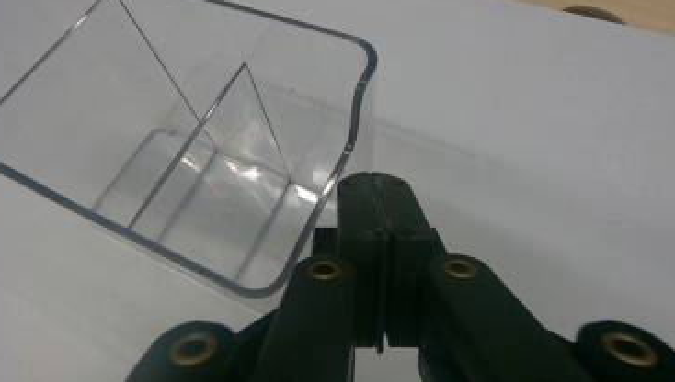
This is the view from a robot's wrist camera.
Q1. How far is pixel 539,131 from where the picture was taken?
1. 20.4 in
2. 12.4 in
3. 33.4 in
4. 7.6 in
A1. 4

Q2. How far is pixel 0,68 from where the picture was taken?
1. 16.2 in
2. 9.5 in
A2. 2

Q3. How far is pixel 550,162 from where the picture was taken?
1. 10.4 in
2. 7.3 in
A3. 2

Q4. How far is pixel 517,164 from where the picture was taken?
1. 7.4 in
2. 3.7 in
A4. 1

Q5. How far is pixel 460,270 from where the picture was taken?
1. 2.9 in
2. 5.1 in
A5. 1

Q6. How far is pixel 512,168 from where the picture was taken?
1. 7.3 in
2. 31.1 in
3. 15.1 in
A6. 1

